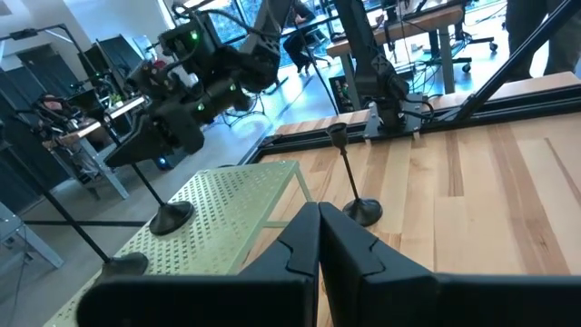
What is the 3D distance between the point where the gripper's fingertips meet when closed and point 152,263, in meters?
0.35

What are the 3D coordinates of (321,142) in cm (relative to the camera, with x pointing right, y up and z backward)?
(7.9, 6.5, -79.1)

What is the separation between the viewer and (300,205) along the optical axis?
615mm

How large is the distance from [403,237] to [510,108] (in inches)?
15.19

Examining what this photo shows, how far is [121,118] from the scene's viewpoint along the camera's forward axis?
3678 mm

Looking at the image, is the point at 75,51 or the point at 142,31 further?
the point at 142,31

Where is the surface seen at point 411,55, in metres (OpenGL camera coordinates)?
(1.401, 1.300, -3.434)

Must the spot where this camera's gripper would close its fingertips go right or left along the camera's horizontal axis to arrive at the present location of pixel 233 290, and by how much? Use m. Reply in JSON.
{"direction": "left", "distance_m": 0.017}

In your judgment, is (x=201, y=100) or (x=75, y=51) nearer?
(x=201, y=100)

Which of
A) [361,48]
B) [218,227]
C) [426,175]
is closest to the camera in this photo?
[218,227]

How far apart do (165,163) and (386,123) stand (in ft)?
11.36

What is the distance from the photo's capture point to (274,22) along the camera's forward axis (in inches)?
19.04

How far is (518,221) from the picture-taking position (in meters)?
0.40

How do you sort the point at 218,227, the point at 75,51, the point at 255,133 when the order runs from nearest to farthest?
the point at 218,227, the point at 255,133, the point at 75,51

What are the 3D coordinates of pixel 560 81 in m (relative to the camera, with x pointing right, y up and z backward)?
(0.583, 0.185, -0.633)

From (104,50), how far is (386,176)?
4.53 metres

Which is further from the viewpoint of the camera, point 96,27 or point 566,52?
point 96,27

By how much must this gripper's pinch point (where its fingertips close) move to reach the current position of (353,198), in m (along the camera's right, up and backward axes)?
(0.109, -0.043, -0.463)

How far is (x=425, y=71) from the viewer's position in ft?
9.83

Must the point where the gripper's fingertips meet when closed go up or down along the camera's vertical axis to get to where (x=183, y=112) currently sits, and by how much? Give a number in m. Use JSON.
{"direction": "up", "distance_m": 0.092}

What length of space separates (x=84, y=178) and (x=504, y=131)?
427.3 cm

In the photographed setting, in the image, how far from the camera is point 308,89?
4320mm

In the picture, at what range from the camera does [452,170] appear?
538mm

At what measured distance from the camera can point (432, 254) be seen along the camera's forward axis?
16.05 inches

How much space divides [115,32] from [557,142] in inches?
206.51

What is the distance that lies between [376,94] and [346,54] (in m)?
1.38

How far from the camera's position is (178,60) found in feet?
1.32
